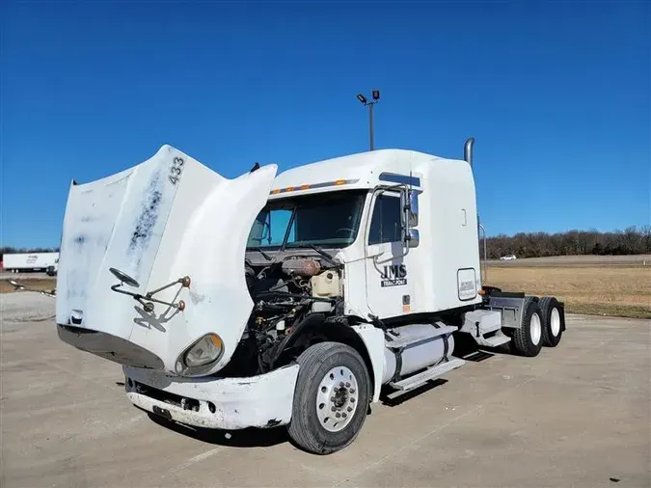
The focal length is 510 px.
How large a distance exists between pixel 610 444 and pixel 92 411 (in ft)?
19.0

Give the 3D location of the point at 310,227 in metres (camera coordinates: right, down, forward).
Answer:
(-0.18, -0.20, 6.14)

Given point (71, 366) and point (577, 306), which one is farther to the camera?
point (577, 306)

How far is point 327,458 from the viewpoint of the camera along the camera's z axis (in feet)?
15.1

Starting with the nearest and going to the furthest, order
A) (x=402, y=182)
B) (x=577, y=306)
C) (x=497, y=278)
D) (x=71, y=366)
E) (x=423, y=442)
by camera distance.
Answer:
(x=423, y=442)
(x=402, y=182)
(x=71, y=366)
(x=577, y=306)
(x=497, y=278)

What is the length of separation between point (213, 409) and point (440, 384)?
151 inches

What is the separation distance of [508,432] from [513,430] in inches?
3.4

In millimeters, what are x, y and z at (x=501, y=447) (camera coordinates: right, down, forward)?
(1625, 1878, 4727)

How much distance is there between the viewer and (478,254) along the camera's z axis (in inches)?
331

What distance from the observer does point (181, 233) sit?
13.2 ft

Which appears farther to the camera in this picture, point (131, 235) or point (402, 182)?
point (402, 182)

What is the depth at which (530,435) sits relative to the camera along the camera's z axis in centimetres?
505

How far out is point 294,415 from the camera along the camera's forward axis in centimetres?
448

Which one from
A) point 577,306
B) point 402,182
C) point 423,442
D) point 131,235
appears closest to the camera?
point 131,235

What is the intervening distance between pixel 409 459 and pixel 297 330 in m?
1.51

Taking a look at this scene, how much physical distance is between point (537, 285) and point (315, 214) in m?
24.8

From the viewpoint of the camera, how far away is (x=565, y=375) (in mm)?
7590

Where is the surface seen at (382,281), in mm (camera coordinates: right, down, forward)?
(660, 431, 5957)

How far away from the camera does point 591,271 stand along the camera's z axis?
39125 millimetres

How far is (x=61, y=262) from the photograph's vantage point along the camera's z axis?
170 inches

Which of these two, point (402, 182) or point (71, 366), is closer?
point (402, 182)

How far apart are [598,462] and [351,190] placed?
3.54m

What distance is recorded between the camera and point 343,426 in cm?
483
